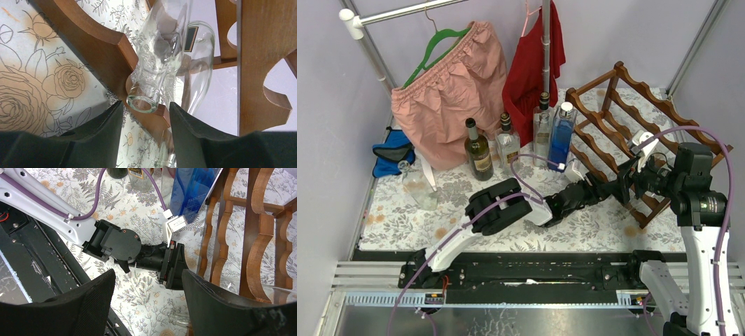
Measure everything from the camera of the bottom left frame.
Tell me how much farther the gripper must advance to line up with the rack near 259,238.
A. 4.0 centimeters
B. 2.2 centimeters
A

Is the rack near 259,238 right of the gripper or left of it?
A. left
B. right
B

